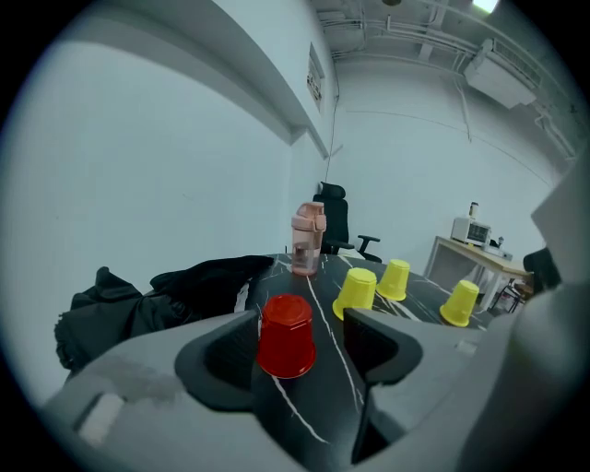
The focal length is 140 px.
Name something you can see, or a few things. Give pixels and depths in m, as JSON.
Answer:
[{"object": "lone red cup", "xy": [285, 333], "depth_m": 0.109}]

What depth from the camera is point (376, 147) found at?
48.99 inches

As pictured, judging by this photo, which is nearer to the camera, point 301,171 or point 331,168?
point 301,171

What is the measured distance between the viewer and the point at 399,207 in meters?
1.320

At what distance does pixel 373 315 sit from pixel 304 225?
0.805 ft

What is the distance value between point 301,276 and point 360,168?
1511 millimetres

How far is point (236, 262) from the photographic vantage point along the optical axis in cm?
28.7

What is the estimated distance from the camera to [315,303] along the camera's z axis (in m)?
0.247

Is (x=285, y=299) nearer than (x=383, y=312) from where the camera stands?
Yes

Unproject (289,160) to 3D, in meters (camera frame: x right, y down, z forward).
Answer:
(-0.059, -0.567, 0.921)

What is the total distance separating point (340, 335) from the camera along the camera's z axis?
0.176 meters

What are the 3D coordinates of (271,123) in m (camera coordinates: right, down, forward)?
(-0.151, -0.655, 0.646)

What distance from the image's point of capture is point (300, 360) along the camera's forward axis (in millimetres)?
119

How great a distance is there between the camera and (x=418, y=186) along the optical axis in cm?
119.0

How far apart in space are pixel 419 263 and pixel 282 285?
185.3 cm

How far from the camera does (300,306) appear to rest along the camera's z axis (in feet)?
0.448

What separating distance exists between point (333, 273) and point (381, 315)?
0.294 m
